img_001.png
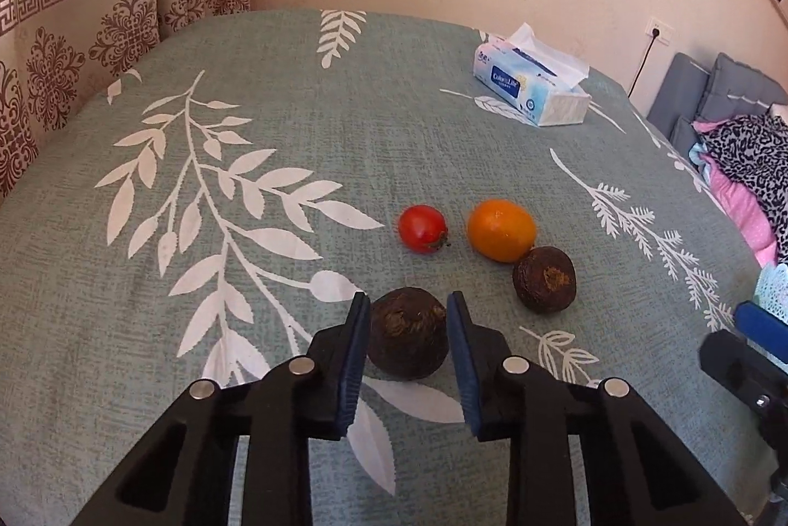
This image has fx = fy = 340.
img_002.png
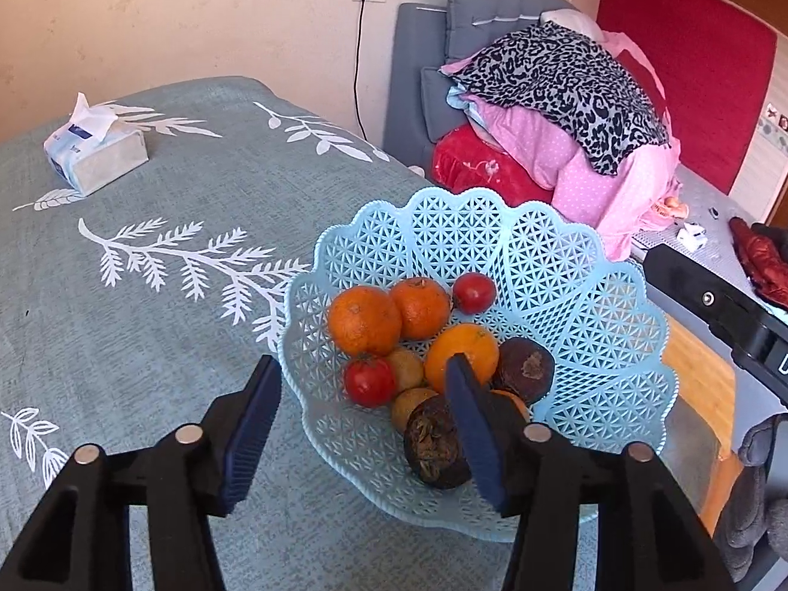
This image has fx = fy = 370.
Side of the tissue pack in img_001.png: right.
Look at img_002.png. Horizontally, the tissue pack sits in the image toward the left.
